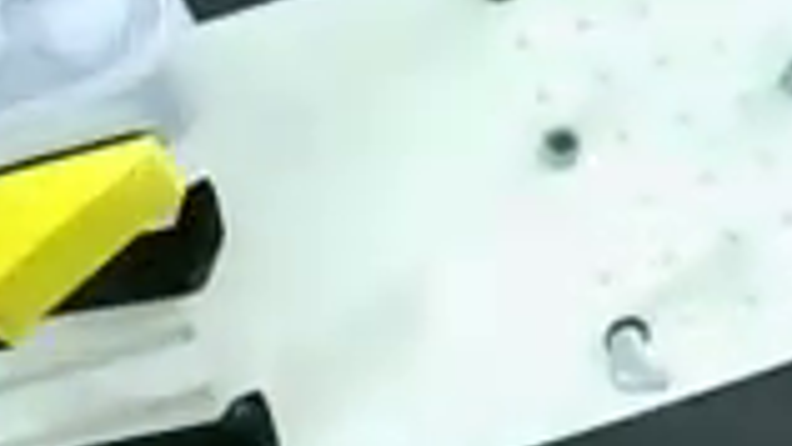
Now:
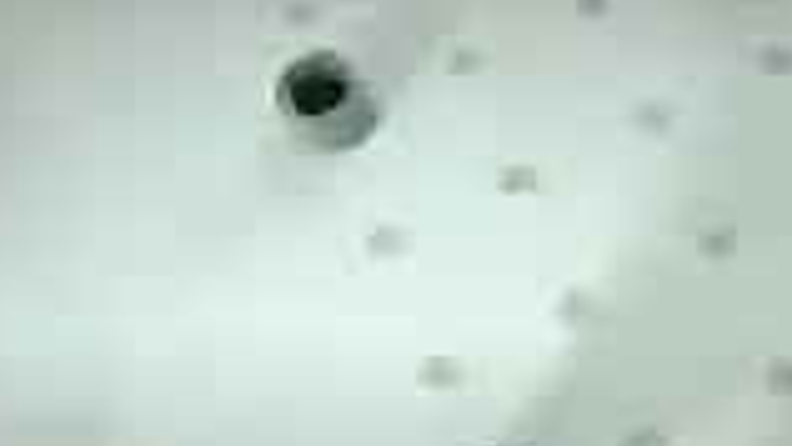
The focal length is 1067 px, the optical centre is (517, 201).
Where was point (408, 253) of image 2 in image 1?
[592, 224]
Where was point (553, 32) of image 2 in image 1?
[665, 129]
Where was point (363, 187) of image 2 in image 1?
[571, 191]
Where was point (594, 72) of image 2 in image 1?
[682, 152]
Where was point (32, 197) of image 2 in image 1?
[389, 170]
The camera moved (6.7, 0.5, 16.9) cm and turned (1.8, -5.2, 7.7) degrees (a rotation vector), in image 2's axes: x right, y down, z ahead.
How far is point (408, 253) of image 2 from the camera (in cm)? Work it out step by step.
Match in image 1: (592, 224)
Lens distortion: small
With the camera's turn undone = (592, 224) rotated by (-1.8, 5.2, -7.7) degrees = (695, 241)
Shift in x = 695 − 408 = 287 px
Pixels from centre = 695 − 517 = 178 px
Depth = (focal length × move right − pixels from centre × move ahead) / shift = (1067 × 6.7 − 178 × 16.9) / 287 = (7148.9 − 3008.2) / 287 = 4140.7 / 287 = 14.4 cm
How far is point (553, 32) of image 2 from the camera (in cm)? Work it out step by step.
Match in image 1: (665, 129)
Lens distortion: small
With the camera's turn undone = (665, 129) rotated by (-1.8, 5.2, -7.7) degrees = (756, 136)
Shift in x = 756 − 553 = 203 px
Pixels from centre = 756 − 517 = 239 px
Depth = (focal length × move right − pixels from centre × move ahead) / shift = (1067 × 6.7 − 239 × 16.9) / 203 = (7148.9 − 4039.1) / 203 = 3109.8 / 203 = 15.3 cm
